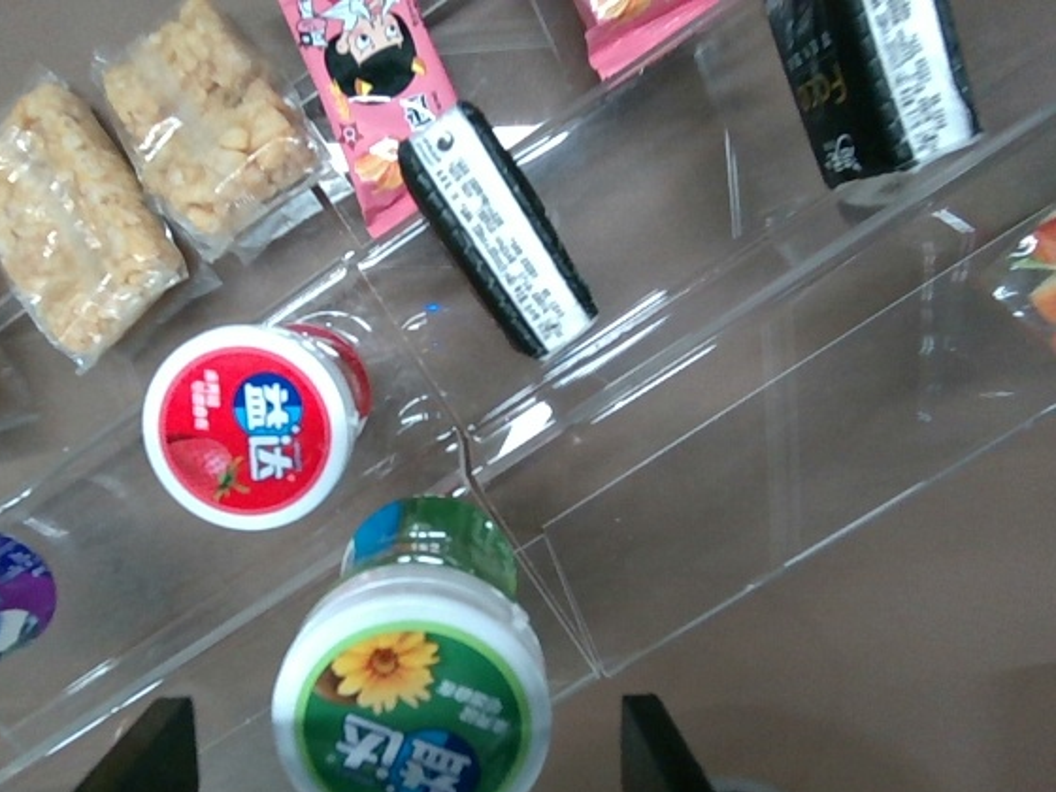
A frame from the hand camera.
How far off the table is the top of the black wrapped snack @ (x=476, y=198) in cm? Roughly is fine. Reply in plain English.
Its top is 14 centimeters up.
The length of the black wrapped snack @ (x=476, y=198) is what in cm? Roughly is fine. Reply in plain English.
It's about 7 centimeters long.
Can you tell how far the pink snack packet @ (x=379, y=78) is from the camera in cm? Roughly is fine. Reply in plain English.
I'd say 27 centimeters.
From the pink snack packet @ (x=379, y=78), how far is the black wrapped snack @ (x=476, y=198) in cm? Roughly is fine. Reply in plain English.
Around 10 centimeters.
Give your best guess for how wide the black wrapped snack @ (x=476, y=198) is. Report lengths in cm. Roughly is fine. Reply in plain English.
That'd be about 3 centimeters.
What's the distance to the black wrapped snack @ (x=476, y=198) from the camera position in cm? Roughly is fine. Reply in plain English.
Maybe 21 centimeters.
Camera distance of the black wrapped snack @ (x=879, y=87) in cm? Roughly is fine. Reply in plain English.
Maybe 20 centimeters.
